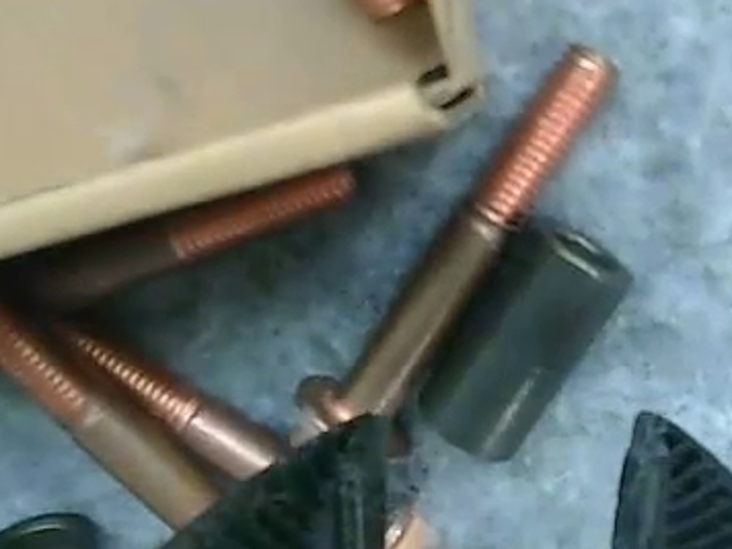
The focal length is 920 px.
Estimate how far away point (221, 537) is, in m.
0.100
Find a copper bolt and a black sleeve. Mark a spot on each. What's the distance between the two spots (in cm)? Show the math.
Copper bolt: at (463, 245), depth ≈ 13.8 cm
Black sleeve: at (527, 334), depth ≈ 13.4 cm
Gap in the image plane ≈ 1.6 cm
Depth gap = 13.8 - 13.4 = 0.4 cm
Straight-line distance = sqrt(gap in the image plane^2 + depth gap^2) = sqrt(1.6^2 + 0.4^2) = 1.6 cm
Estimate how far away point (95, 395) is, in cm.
14.5
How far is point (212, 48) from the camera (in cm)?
14.3
